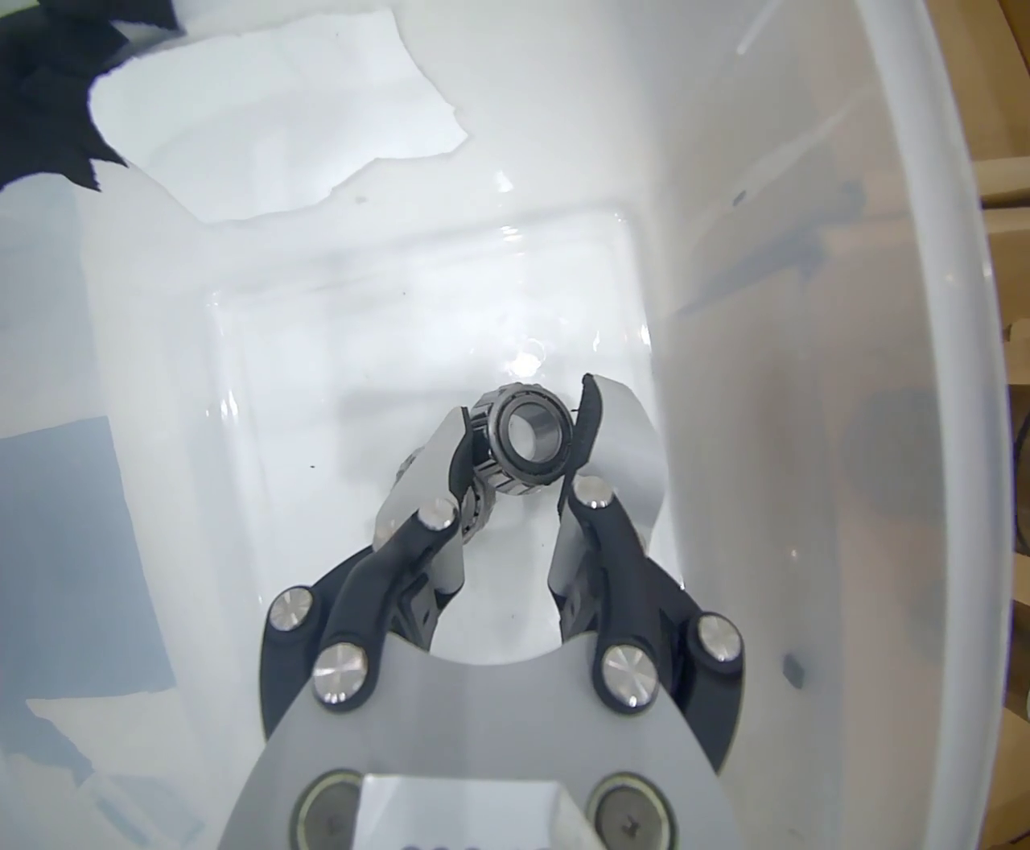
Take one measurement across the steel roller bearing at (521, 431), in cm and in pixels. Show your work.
Actual size ~ 3.4 cm
Edges: (518, 383), (527, 493)
Size in the image = sqrt((527 - 518)**2 + (493 - 383)**2) = 110 px
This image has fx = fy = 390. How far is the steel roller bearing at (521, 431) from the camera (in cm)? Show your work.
Depth = focal length * actual size / size in the image = 390 * 3.4 / 110 = 12.1 cm
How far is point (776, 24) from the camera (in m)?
0.064
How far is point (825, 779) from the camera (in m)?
0.087
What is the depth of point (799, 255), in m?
0.075
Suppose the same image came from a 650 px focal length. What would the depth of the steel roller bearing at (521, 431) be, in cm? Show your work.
Depth = focal length * actual size / size in the image = 650 * 3.4 / 110 = 20.1 cm
